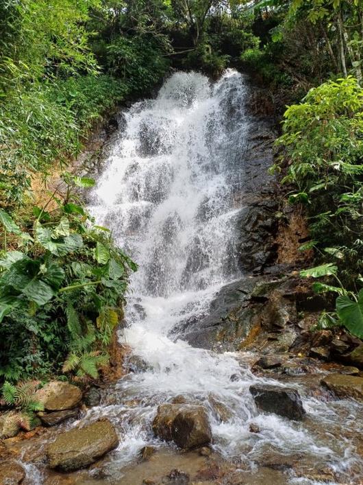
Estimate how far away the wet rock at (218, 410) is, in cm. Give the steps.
Edge pixels: (211, 395), (228, 421)
Real size: about 35.0 cm
Size in the image = sqrt((228 - 211)^2 + (421 - 395)^2) = 31 px
Focal length: about 320 px
Depth = focal length * real size / size in the image = 320 * 35.0 / 31 = 361.3 cm
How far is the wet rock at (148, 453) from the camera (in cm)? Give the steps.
Edge pixels: (140, 451), (156, 451)
Real size: about 15.3 cm
Size in the image = 156 - 140 = 16 px
Depth = focal length * real size / size in the image = 320 * 15.3 / 16 = 306.0 cm
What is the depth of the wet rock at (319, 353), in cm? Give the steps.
Edge pixels: (309, 350), (329, 354)
Real size: about 31.6 cm
Size in the image = sqrt((329 - 309)^2 + (354 - 350)^2) = 20 px
Depth = focal length * real size / size in the image = 320 * 31.6 / 20 = 505.6 cm
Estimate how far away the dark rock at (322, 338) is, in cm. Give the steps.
Edge pixels: (311, 338), (332, 338)
Real size: about 33.5 cm
Size in the image = 332 - 311 = 21 px
Depth = focal length * real size / size in the image = 320 * 33.5 / 21 = 510.5 cm
